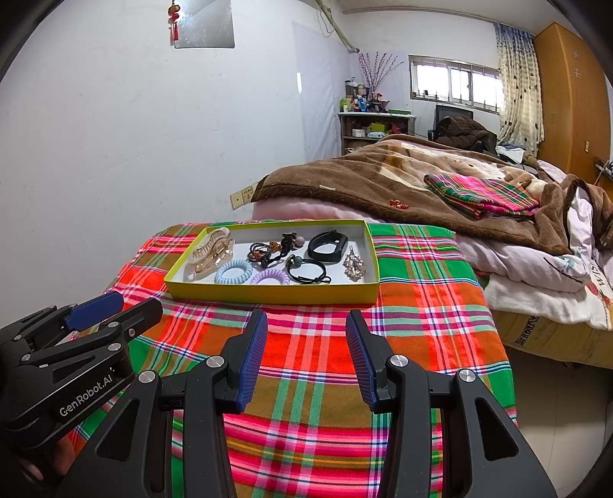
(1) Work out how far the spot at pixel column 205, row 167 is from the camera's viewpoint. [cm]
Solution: Around 104.2cm
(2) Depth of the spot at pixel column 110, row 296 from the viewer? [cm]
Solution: Around 13.9cm
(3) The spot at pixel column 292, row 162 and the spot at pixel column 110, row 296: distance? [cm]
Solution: Around 165.5cm
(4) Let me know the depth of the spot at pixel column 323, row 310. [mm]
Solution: Around 262mm
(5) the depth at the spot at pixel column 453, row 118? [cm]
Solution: Around 158.3cm
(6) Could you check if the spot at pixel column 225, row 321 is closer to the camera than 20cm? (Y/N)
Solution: N
